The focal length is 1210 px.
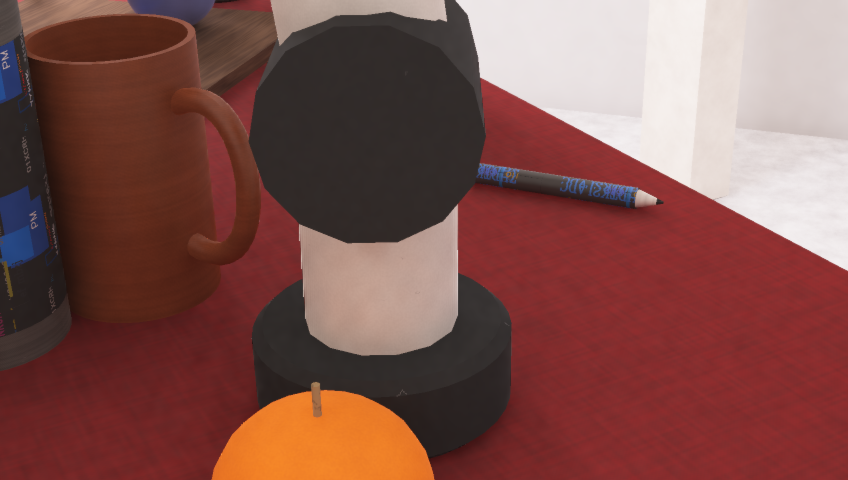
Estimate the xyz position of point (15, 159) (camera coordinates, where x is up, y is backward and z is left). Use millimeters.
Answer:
(31, -460, 155)

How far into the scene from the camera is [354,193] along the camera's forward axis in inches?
15.08

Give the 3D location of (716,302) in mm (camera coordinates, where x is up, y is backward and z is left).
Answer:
(-27, -523, -126)

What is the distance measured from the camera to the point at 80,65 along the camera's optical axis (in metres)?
0.466

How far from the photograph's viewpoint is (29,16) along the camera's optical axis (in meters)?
0.913

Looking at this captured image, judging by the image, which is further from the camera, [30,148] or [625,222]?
[625,222]

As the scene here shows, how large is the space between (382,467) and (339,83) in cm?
11.6

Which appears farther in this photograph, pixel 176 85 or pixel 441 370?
pixel 176 85

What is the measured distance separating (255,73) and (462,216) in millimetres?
266

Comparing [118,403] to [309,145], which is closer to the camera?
[309,145]

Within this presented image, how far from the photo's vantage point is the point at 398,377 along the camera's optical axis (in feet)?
1.346

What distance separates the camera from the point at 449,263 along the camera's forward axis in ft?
1.392

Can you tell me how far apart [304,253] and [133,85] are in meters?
0.109

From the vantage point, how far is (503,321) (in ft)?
1.459

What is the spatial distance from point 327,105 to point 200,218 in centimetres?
16.6

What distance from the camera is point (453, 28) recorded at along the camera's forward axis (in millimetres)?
399

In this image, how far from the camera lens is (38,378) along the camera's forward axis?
479 mm
